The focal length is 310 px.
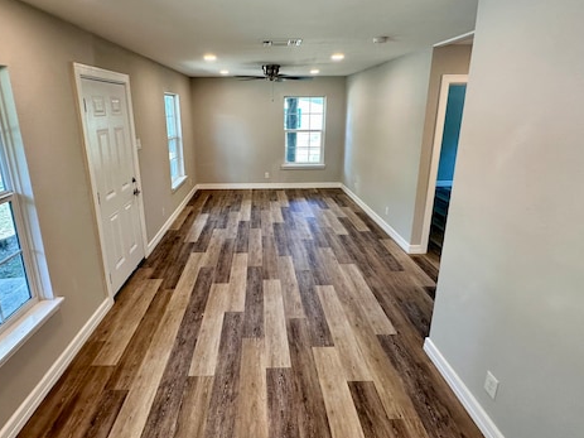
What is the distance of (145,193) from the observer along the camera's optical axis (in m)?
3.55

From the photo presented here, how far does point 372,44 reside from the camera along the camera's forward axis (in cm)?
300

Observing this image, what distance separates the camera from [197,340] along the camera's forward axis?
2.38 meters

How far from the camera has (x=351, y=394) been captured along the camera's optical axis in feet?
6.69

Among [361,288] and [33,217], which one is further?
[361,288]

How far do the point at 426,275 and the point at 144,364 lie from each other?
280 centimetres

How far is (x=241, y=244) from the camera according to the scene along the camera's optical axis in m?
4.03

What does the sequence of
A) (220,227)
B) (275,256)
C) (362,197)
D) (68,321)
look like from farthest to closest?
(362,197) > (220,227) > (275,256) > (68,321)

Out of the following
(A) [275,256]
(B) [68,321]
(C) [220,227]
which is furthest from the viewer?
(C) [220,227]

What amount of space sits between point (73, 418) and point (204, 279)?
1.57m

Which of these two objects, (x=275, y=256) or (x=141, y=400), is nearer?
(x=141, y=400)

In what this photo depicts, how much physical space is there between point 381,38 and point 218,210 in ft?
11.9

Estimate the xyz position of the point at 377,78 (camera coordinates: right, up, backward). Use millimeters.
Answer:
(1245, 2120, -4580)

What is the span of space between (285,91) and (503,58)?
4948mm

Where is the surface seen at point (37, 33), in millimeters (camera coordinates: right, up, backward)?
(-1575, 1142, -1648)

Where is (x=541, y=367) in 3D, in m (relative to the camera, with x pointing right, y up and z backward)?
(1.05, -0.63, -1.49)

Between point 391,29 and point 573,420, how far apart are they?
2.53 m

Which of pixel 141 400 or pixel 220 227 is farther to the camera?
pixel 220 227

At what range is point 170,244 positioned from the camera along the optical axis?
156 inches

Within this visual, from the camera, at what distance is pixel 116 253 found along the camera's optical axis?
2.80 meters

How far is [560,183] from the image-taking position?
1316 mm

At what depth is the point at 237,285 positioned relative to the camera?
311cm

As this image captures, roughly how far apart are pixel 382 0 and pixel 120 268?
120 inches
